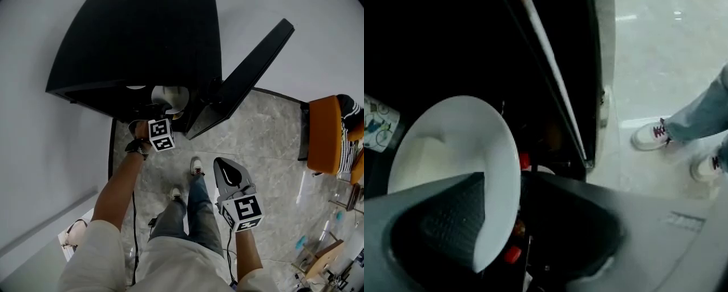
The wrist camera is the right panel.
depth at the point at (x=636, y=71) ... 30 inches
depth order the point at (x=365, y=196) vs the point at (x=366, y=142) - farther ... the point at (x=365, y=196)
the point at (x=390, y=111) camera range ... 5 inches
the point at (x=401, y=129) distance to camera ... 6 inches
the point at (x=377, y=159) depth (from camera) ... 7 inches
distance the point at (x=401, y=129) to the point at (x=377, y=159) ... 3 inches
